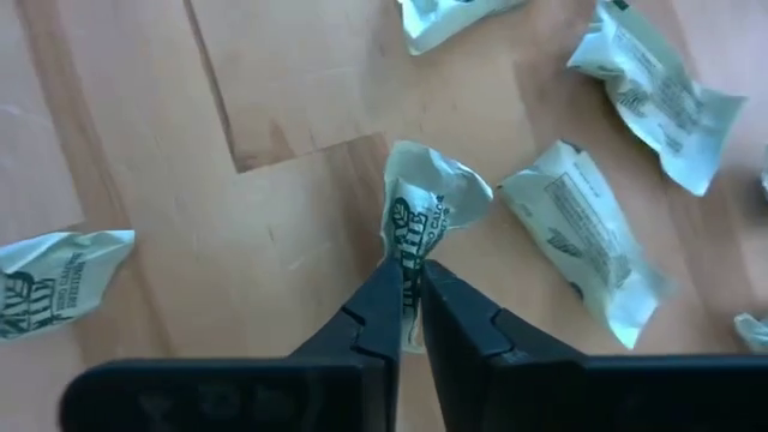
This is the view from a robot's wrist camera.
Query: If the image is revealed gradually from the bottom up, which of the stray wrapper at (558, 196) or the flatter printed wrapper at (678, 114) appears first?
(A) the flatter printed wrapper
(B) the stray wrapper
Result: (B) the stray wrapper
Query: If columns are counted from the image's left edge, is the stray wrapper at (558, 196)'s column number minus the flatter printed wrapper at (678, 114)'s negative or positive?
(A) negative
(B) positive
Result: (A) negative
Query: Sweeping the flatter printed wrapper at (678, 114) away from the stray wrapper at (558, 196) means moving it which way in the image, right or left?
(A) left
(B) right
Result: (B) right
